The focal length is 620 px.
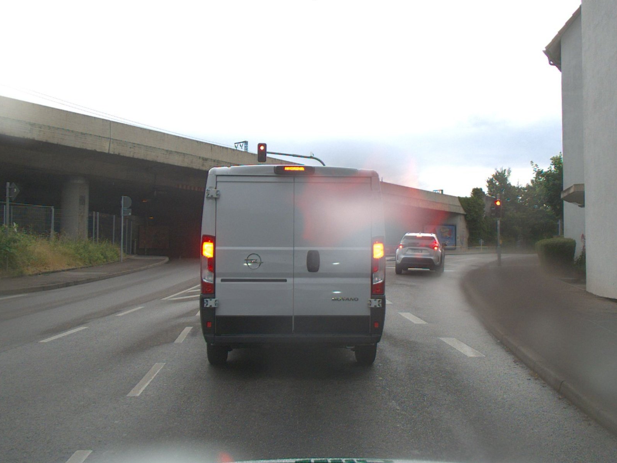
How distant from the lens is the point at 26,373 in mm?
6956

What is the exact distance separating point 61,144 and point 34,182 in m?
9.89

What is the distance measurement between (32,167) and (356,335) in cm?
3179

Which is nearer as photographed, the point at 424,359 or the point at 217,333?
the point at 217,333

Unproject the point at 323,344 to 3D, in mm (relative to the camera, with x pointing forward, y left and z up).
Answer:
(6826, -167, -1182)

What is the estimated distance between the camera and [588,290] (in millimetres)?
14978

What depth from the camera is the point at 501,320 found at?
1051 cm

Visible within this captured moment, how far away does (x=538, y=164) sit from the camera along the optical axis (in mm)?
33615

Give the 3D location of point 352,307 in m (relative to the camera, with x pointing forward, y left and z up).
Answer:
(6.67, -0.47, -0.77)

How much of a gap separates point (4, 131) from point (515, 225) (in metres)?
61.5

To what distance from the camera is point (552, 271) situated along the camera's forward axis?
2154 cm

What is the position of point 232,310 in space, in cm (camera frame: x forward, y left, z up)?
(661, 81, -80)

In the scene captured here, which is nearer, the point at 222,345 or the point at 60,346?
the point at 222,345

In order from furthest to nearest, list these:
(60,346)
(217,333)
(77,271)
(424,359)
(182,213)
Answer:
(182,213), (77,271), (60,346), (424,359), (217,333)

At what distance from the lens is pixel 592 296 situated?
13663 mm

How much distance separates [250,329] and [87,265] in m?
21.6

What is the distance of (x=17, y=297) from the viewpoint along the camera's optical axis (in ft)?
52.6

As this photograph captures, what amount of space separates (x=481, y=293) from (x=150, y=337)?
8.62 metres

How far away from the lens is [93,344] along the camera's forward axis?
8676mm

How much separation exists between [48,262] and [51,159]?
1367cm

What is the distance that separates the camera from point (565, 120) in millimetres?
26632

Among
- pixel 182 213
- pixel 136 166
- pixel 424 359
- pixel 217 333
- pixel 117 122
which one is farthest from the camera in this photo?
pixel 182 213

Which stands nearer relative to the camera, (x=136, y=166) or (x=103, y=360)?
(x=103, y=360)
